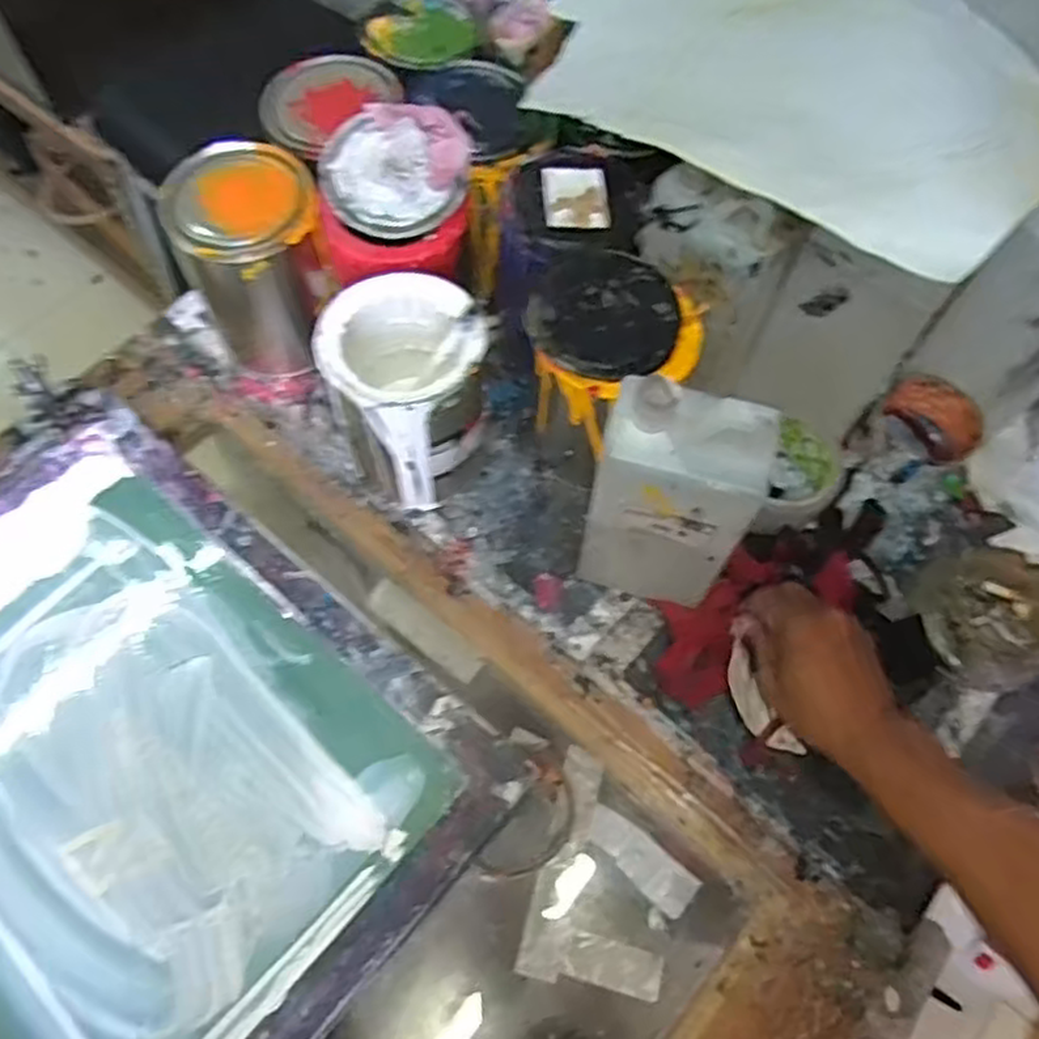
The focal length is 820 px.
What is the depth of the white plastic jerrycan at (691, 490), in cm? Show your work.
Edges: (706, 392), (647, 599)
Actual span ≈ 13.9 cm
Span in pixels = √((706 − 647)² + (599 − 392)²) = 215 px
Distance from the camera = focal length × actual span ÷ span in pixels = 820 × 13.9 ÷ 215 = 53.0 cm
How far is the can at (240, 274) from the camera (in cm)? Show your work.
Edges: (241, 140), (252, 377)
Actual span ≈ 19.0 cm
Span in pixels = √((252 − 241)² + (377 − 140)²) = 237 px
Distance from the camera = focal length × actual span ÷ span in pixels = 820 × 19.0 ÷ 237 = 65.7 cm
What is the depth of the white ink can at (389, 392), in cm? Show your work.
Edges: (406, 273), (406, 511)
Actual span ≈ 17.7 cm
Span in pixels = 511 − 273 = 238 px
Distance from the camera = focal length × actual span ÷ span in pixels = 820 × 17.7 ÷ 238 = 61.0 cm
